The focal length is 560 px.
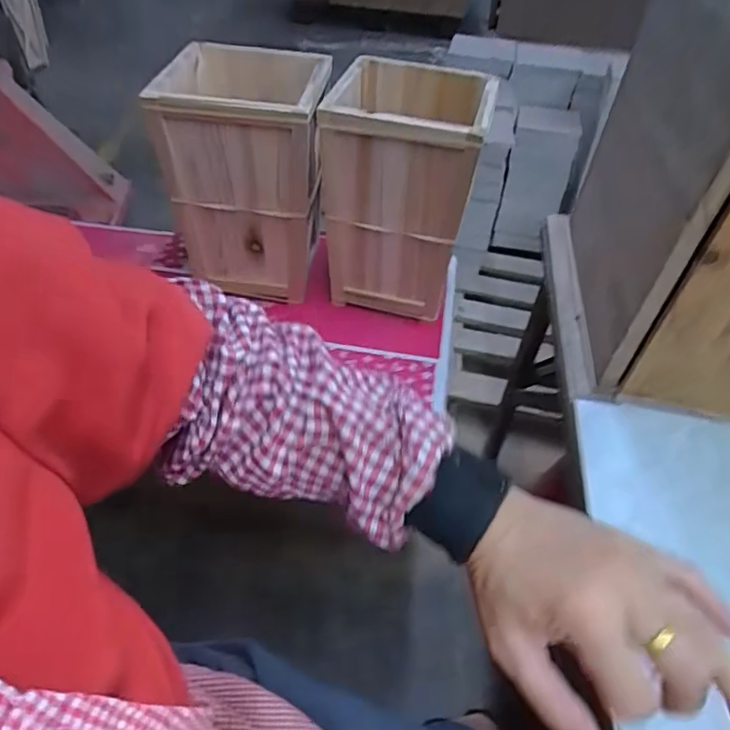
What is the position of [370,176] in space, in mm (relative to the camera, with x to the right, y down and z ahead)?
(9, -330, 979)

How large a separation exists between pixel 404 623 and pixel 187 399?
0.920m

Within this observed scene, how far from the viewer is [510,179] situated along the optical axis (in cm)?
168.6

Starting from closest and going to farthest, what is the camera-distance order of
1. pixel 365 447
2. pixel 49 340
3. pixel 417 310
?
pixel 49 340 < pixel 365 447 < pixel 417 310

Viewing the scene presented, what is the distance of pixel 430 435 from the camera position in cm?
31.8

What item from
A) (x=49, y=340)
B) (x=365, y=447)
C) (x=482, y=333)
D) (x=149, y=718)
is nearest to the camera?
(x=149, y=718)

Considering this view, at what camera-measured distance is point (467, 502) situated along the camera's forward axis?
330mm

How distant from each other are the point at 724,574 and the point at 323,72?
0.856 meters

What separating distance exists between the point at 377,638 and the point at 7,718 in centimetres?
101.7

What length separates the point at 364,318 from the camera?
1.092 m

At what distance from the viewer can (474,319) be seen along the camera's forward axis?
1581 mm

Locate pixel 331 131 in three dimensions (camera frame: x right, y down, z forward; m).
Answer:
(-0.051, -0.353, 0.842)

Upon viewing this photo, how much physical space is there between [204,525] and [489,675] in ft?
1.903

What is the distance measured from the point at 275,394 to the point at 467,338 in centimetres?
127.3

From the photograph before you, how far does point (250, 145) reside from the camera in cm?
84.3

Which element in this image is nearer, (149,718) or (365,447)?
(149,718)

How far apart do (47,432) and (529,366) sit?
96.0cm

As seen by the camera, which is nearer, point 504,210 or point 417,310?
point 417,310

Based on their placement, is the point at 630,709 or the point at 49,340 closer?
the point at 49,340

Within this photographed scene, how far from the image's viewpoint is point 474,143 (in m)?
0.795

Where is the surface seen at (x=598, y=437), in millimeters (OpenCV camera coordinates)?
(228, 71, 544)

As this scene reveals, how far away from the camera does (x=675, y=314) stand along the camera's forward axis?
0.509 m

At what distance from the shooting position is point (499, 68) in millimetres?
1585
